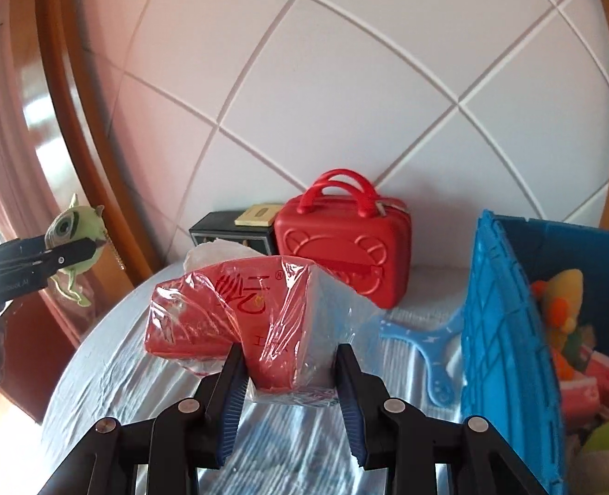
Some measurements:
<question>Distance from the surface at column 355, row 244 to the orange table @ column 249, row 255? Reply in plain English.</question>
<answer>I don't see any orange table in this image.</answer>
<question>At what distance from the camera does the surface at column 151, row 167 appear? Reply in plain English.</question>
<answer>The surface at column 151, row 167 lies at roughly 880 mm from the camera.</answer>
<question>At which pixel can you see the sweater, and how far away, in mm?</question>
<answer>I can't see the sweater here.</answer>
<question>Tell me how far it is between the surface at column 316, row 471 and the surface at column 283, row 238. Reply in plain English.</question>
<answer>The straight-line distance between the surface at column 316, row 471 and the surface at column 283, row 238 is 492 mm.</answer>
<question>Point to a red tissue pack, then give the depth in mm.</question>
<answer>column 233, row 313, 112 mm</answer>
